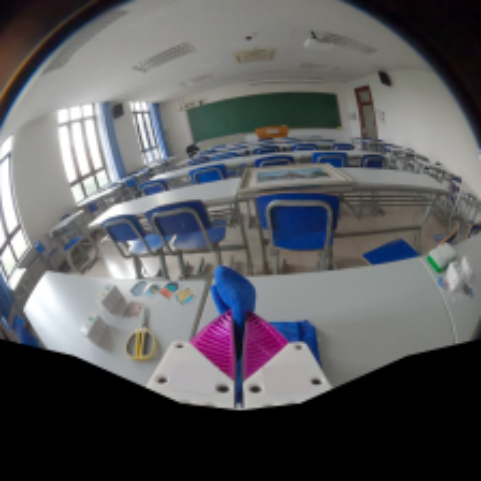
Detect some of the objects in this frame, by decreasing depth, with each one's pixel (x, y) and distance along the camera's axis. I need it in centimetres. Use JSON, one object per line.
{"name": "green chalkboard", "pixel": [297, 110], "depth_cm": 528.3}
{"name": "blue curtain", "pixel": [155, 112], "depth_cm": 508.8}
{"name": "blue curtain", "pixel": [112, 142], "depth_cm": 346.6}
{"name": "black speaker", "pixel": [117, 110], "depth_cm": 335.3}
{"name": "blue chair", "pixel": [151, 187], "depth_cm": 183.0}
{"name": "blue chair", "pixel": [211, 172], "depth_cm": 182.1}
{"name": "blue chair", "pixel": [275, 159], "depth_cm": 158.6}
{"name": "blue chair", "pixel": [338, 159], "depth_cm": 158.4}
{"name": "blue chair", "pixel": [129, 237], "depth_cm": 112.9}
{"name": "framed picture", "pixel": [256, 179], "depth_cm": 109.3}
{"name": "blue chair", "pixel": [192, 228], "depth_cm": 105.0}
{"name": "blue chair", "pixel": [301, 220], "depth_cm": 83.3}
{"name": "blue chair", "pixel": [398, 250], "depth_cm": 82.0}
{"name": "small white box", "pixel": [110, 297], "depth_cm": 40.8}
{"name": "yellow scissors", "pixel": [142, 344], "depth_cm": 30.6}

